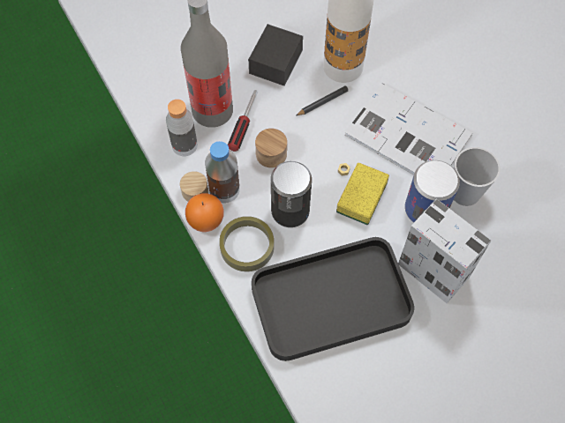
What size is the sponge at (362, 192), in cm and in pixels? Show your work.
Actual span: about 9.7 cm
Edges: (351, 218), (374, 168)
Span in pixels = sqrt((374 - 351)^2 + (218 - 168)^2) = 55 px
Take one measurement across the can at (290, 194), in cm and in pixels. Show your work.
Actual span: about 6.2 cm
Edges: (271, 194), (310, 194)
Span in pixels = 310 - 271 = 39 px
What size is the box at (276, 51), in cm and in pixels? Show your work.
Actual span: about 9.8 cm
Edges: (263, 78), (287, 31)
Span in pixels = sqrt((287 - 263)^2 + (78 - 31)^2) = 53 px
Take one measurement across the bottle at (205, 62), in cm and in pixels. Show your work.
Actual span: about 7.3 cm
Edges: (184, 66), (228, 59)
Span in pixels = sqrt((228 - 184)^2 + (66 - 59)^2) = 45 px
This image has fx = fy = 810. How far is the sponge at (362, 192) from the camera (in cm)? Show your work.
Depth = focal length * actual span / span in pixels = 810 * 9.7 / 55 = 142.9 cm
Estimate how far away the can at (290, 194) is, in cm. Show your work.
Depth = focal length * actual span / span in pixels = 810 * 6.2 / 39 = 128.8 cm
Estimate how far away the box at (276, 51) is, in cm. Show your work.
Depth = focal length * actual span / span in pixels = 810 * 9.8 / 53 = 149.8 cm
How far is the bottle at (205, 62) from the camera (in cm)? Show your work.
Depth = focal length * actual span / span in pixels = 810 * 7.3 / 45 = 131.4 cm
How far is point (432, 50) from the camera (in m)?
1.53
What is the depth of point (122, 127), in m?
2.36
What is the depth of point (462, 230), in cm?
120.0
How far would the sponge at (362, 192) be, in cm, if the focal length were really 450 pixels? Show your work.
Depth = focal length * actual span / span in pixels = 450 * 9.7 / 55 = 79.4 cm
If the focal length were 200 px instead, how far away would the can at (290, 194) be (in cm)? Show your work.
Depth = focal length * actual span / span in pixels = 200 * 6.2 / 39 = 31.8 cm
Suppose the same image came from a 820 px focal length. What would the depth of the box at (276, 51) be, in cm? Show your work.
Depth = focal length * actual span / span in pixels = 820 * 9.8 / 53 = 151.6 cm
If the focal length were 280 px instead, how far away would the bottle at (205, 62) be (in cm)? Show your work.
Depth = focal length * actual span / span in pixels = 280 * 7.3 / 45 = 45.4 cm
